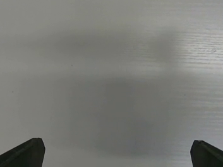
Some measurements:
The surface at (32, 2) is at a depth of 29 centimeters.
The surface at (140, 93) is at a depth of 27 centimeters.
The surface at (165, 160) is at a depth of 28 centimeters.
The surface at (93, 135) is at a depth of 29 centimeters.
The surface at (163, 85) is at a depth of 27 centimeters.
